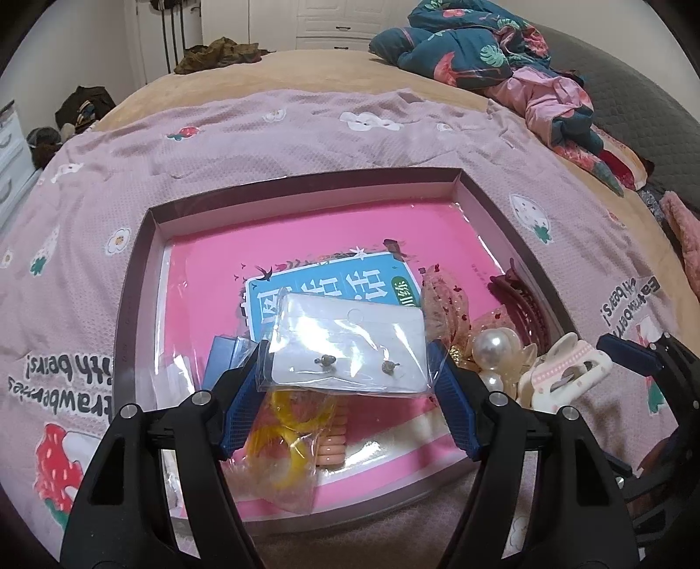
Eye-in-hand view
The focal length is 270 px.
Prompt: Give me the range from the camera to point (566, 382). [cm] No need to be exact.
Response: 10 cm.

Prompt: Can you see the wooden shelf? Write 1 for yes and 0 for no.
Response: 0

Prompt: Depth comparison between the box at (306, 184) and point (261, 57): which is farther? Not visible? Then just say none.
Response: Point (261, 57).

